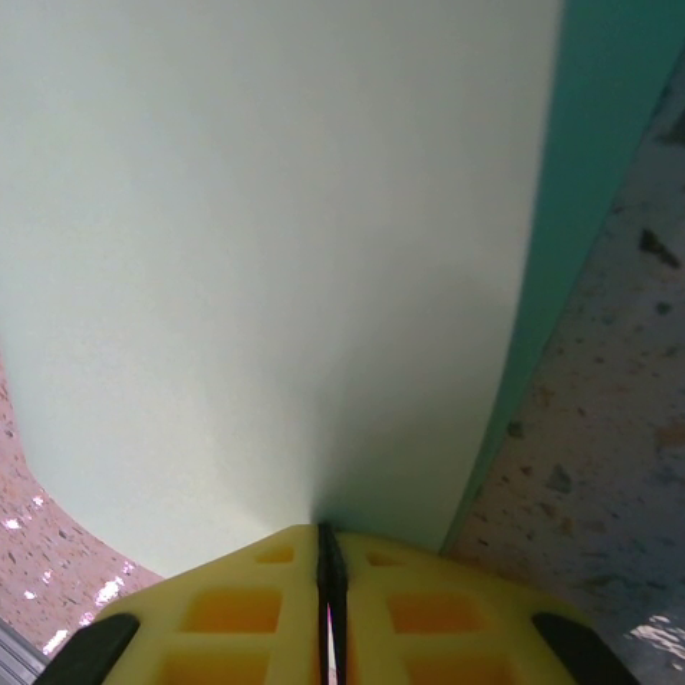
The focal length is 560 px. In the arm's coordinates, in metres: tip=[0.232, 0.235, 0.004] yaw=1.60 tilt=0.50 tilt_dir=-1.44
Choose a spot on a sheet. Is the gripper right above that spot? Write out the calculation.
Sheet: at (253, 256)
Going straight down, the gripper lands at: (335, 554)
Offset right in the picture ≈ -0.011 m
Offset up in the picture ≈ 0.050 m
Picture right, in the arm's axes = (cos(yaw), sin(yaw)) = (cos(1.60), sin(1.60)) = (-0.029, 1.000)
Picture up, in the arm's axes = (-sin(yaw), cos(yaw)) = (-1.000, -0.029)
Move = offset right · picture right + offset up · picture up = -0.011 · (-0.029, 1.000) + 0.050 · (-1.000, -0.029) = (-0.050, -0.012) m
New position = tip + move = (0.232, 0.235) + (-0.050, -0.012) = (0.182, 0.223) m
Distance to move = √((-0.050)² + (-0.012)²) = 0.051 m
Lined up (within 0.02 m)? 0.051 ≥ 0.02, so no
